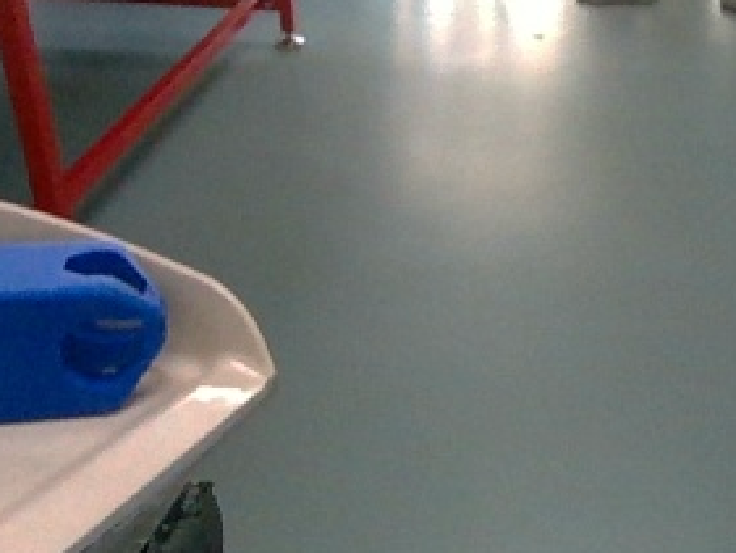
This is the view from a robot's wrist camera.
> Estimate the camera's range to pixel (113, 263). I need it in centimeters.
36.8 cm
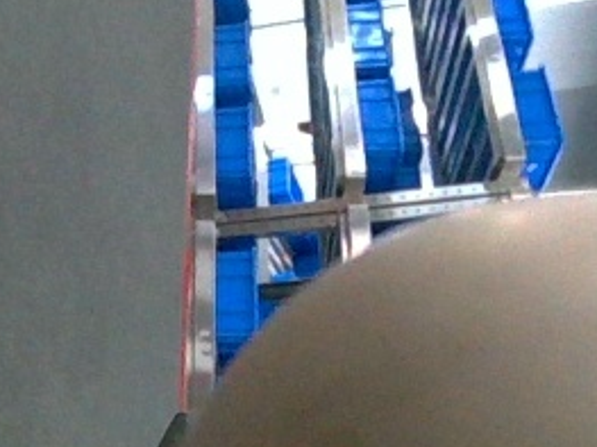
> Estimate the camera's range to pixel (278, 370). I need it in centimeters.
8.6 cm
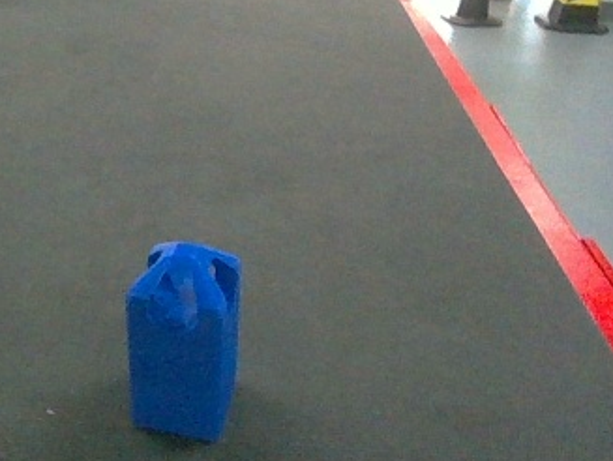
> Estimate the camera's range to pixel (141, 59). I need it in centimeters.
85.4 cm
